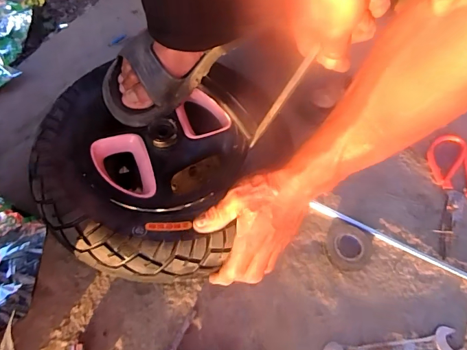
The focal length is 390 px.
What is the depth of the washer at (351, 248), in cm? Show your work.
Edges: (344, 221), (344, 270)
Real span: about 6.4 cm
Span in pixels = 270 - 221 = 49 px
Depth = focal length * real span / span in pixels = 390 * 6.4 / 49 = 50.9 cm
